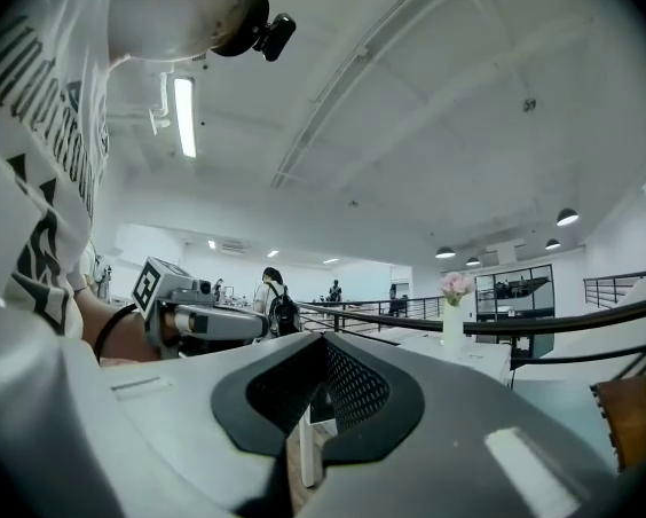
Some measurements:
For the point at (357, 174) and the point at (463, 141), whose distance to the camera is larger? Answer: The point at (357, 174) is more distant.
Compute the depth of the point at (419, 181) in camera coordinates. Answer: It's 10.8 feet away.
Which is closer to the camera if you compare the point at (482, 221) and the point at (246, 156)? Answer: The point at (246, 156) is nearer the lens.
For this image, determine the depth of the point at (393, 171). Answer: Roughly 10.1 feet from the viewpoint.
Give the depth of the point at (423, 172) relative to the camera. Answer: It's about 9.9 feet away.
